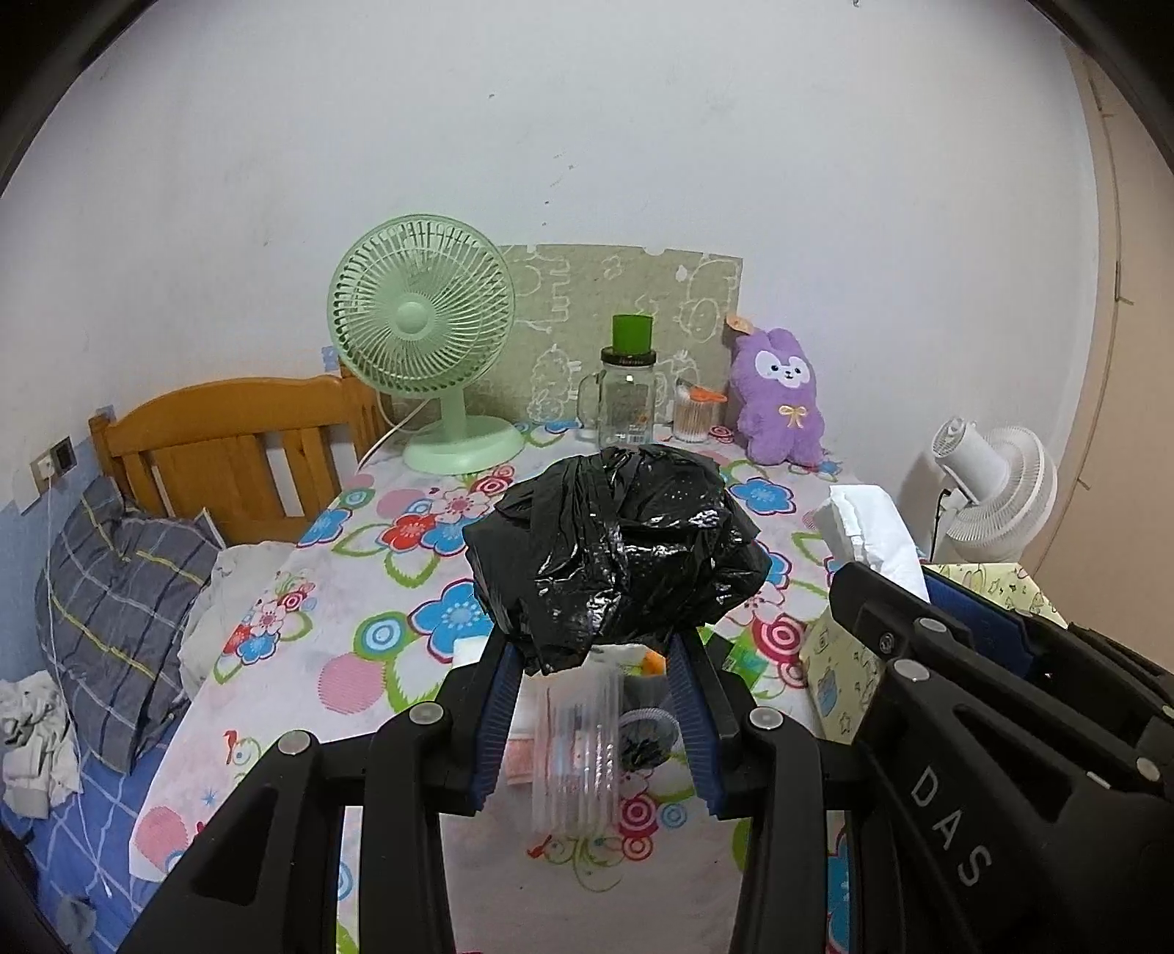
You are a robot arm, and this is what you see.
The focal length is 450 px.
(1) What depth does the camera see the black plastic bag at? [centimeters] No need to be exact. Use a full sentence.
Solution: From the lens, the black plastic bag is about 9 cm away.
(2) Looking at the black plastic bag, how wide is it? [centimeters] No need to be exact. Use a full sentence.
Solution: A grasp on the black plastic bag requires a jaw opening of about 6 cm.
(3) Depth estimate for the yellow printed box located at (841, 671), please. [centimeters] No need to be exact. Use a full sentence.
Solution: As far as I can tell, the yellow printed box located at (841, 671) is 23 cm from the camera.
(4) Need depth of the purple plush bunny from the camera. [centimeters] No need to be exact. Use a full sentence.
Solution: Looking through the camera, the purple plush bunny is about 58 cm away.
